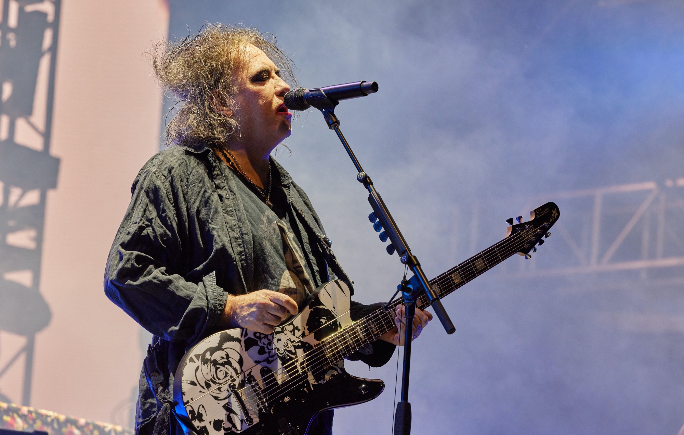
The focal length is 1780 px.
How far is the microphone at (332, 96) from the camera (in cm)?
414.3
